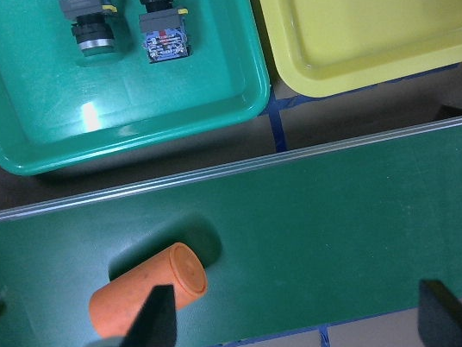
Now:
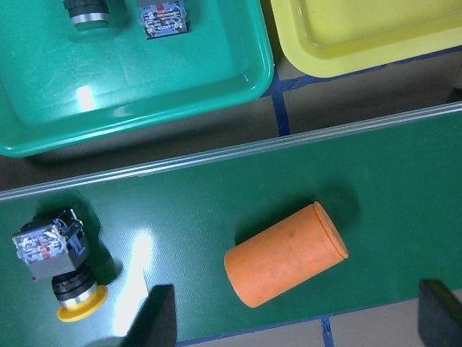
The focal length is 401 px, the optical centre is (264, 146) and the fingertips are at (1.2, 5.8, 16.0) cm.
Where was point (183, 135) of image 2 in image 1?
[184, 152]
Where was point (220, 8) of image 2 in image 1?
[219, 32]
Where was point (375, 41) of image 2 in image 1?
[366, 61]
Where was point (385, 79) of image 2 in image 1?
[377, 98]
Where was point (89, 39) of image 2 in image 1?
[95, 63]
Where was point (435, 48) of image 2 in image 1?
[424, 68]
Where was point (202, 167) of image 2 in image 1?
[200, 183]
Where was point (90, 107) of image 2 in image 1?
[96, 127]
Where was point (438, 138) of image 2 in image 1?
[425, 154]
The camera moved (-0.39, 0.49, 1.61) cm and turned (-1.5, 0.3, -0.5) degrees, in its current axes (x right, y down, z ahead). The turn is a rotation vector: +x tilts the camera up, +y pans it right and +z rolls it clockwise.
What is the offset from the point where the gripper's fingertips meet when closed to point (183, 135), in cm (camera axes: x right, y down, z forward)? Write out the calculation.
Same point in image 1: (184, 152)
Lens distortion: small
Without the rotation = (184, 152) rotated by (1.5, -0.3, 0.5) degrees = (182, 141)
Parallax in y = 141 - 135 = 6 px, too small to triangulate
Depth by eye ~ 35.8 cm
Right of the camera = (x - centre x) * depth / focal length = (183 - 264) * 35.8 / 401 = -7.2 cm
Down from the camera = (y - centre y) * depth / focal length = (135 - 146) * 35.8 / 401 = -1.0 cm
From the fingertips = (right, down, depth) - fingertips = (-7.2, -1.0, 35.8) - (1.2, 5.8, 16.0) = (-8.4, -6.8, 19.8) cm
Would the fingertips close on that exact spot? no
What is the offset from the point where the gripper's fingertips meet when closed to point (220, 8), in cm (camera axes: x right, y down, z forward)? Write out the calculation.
Same point in image 1: (219, 32)
Lens distortion: small
Without the rotation = (219, 32) rotated by (1.5, -0.3, 0.5) degrees = (218, 20)
Parallax in y = 20 - 8 = 12 px
Pixels from centre = 20 - 146 = -126 px
Depth = (focal length * move down - pixels from centre * move ahead) / parallax = (401 * 0.49 - (-126) * 1.61) / 12 = (196.49 - (-202.86)) / 12 = 399.35 / 12 = 33.3 cm
Right of the camera = (x - centre x) * depth / focal length = (220 - 264) * 33.3 / 401 = -3.7 cm
Down from the camera = (y - centre y) * depth / focal length = (8 - 146) * 33.3 / 401 = -11.5 cm
From the fingertips = (right, down, depth) - fingertips = (-3.7, -11.5, 33.3) - (1.2, 5.8, 16.0) = (-4.9, -17.3, 17.3) cm
Would the fingertips close on that exact spot? no
